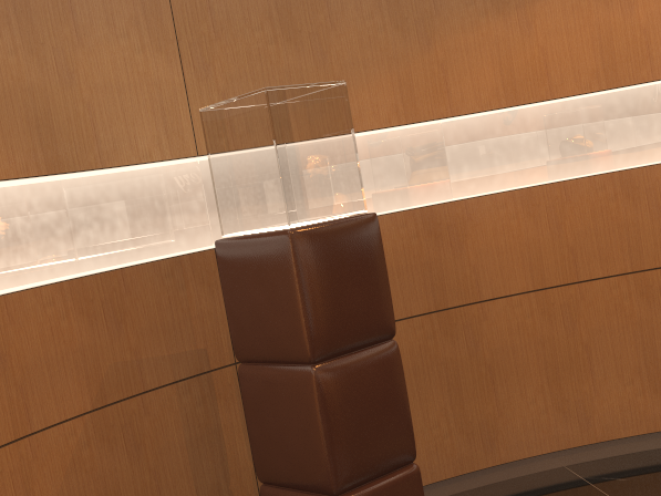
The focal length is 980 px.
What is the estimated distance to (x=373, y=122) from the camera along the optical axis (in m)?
4.74

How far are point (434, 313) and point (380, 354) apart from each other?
1222 millimetres

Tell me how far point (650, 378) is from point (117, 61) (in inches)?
121

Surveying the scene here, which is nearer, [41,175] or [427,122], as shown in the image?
[41,175]

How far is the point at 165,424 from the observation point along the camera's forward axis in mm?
3986

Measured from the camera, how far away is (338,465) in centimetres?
350

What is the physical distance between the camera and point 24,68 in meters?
3.62

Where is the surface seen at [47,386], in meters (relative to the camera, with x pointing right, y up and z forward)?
(-1.04, -0.51, 3.53)

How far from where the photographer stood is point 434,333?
486cm

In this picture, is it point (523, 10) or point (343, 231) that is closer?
point (343, 231)

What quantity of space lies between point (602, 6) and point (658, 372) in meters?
1.85

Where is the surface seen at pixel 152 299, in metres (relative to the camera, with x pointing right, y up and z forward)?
(-0.73, -0.21, 4.00)

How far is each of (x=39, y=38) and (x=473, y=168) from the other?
2228mm

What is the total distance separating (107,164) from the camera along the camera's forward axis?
3.89 meters

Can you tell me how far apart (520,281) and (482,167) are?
60 centimetres

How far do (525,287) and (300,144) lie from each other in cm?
191

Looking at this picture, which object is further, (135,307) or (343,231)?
(135,307)

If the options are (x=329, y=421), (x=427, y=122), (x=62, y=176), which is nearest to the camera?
(x=329, y=421)

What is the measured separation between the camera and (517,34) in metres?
4.97

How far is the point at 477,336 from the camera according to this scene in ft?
16.2

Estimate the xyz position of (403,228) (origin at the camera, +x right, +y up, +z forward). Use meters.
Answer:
(0.35, 0.09, 4.80)

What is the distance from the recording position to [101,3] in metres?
3.94

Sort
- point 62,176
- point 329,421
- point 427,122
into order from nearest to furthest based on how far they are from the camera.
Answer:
1. point 329,421
2. point 62,176
3. point 427,122
